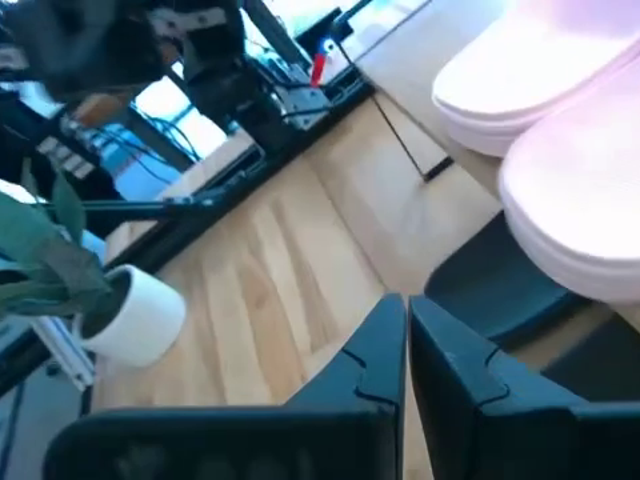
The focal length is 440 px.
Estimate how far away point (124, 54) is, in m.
0.278
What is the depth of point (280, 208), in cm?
53.1
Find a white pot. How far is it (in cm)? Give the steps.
Pixel: (134, 340)
Opposite edges: (110, 358), (157, 280)
Size in pixels = √((157 − 110)² + (358 − 280)²) = 91 px
True size ≈ 9.3 cm
Distance from the camera = focal length × true size / size in pixels = 440 × 9.3 / 91 = 45.0 cm
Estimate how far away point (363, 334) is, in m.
0.081
